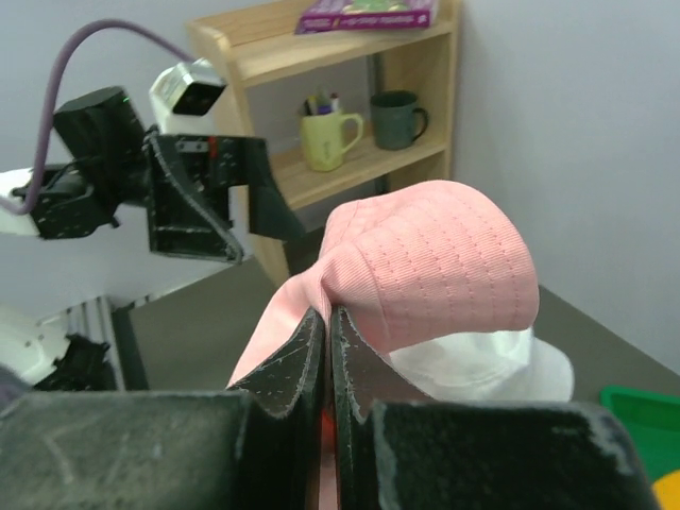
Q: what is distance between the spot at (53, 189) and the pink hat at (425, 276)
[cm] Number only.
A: 40.8
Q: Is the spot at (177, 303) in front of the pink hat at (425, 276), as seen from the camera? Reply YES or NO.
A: NO
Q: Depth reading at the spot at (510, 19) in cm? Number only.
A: 62.7
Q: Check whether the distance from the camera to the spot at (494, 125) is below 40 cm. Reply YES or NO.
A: NO
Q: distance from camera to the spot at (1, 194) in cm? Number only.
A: 39.7
